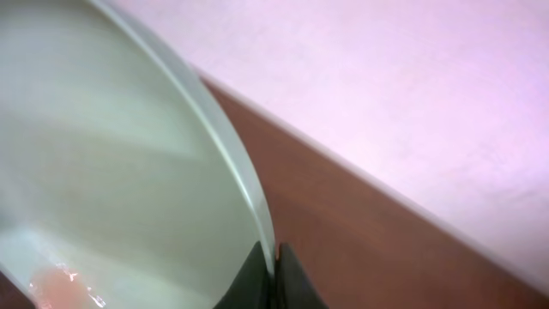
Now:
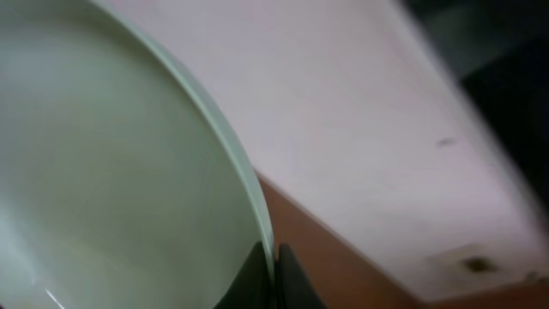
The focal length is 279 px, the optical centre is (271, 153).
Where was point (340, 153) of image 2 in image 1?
[423, 127]
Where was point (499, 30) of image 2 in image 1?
out of view
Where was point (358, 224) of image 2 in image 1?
[452, 208]
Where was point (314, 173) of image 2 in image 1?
[392, 154]
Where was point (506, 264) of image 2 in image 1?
out of view
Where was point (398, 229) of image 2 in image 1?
[507, 212]
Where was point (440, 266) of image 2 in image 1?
out of view
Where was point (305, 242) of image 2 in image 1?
[388, 231]
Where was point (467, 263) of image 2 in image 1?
out of view
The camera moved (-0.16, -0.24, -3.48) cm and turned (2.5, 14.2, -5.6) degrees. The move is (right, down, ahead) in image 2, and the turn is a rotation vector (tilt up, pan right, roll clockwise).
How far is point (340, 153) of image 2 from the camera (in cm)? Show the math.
Match in image 1: (423, 127)
Lens distortion: small
With the camera's turn undone = (423, 127) rotated by (-2.5, -14.2, 5.6) degrees = (343, 151)
Disparity in x = 343 - 340 = 3 px, too small to triangulate
Depth by eye ~ 56.8 cm
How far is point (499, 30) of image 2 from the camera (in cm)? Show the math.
Match in image 1: out of view, so can't triangulate
Depth by eye ~ 39.4 cm
